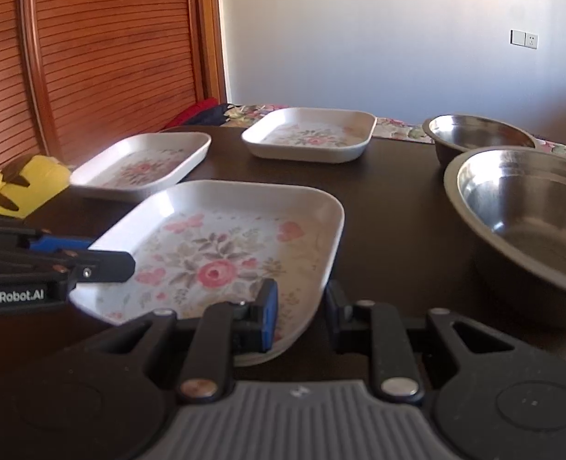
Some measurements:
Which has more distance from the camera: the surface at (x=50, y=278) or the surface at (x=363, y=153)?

the surface at (x=363, y=153)

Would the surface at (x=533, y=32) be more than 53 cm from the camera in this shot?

yes

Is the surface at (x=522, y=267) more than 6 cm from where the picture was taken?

yes

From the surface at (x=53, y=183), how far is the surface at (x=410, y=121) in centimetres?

188.0 cm

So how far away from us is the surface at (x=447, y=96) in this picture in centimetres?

171.4 cm

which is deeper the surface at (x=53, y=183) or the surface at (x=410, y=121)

the surface at (x=410, y=121)

